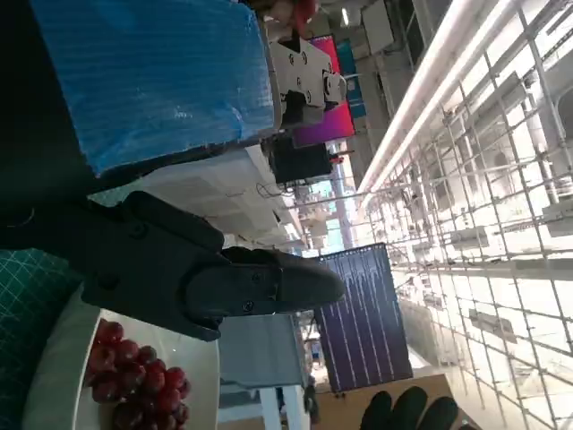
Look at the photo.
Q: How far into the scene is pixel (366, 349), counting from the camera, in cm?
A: 156.3 cm
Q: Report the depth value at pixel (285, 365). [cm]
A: 112.7 cm
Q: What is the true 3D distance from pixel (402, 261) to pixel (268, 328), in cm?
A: 501.7 cm
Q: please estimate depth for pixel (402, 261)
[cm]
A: 574.7 cm
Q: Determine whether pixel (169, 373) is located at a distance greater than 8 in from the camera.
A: yep
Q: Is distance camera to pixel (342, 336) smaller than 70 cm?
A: nope
